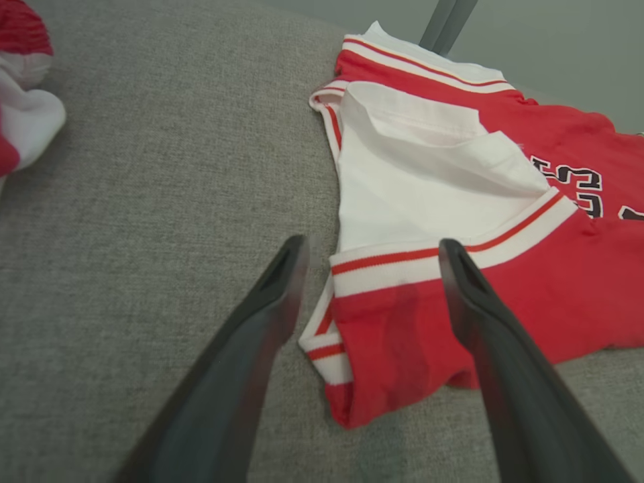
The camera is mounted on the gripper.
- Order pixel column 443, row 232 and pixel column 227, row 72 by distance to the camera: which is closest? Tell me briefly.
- Going with pixel column 443, row 232.
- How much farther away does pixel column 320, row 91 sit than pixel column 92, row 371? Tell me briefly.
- Approximately 0.077 m.
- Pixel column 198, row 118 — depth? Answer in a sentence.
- Pixel column 198, row 118 sits about 0.154 m away.
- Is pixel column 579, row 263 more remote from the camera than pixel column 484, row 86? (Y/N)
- N
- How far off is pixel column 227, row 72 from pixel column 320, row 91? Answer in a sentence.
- It's about 0.050 m.
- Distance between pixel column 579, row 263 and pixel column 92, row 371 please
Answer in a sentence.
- It's about 0.213 m.
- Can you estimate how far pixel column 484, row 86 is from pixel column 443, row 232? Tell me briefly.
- Around 0.166 m.
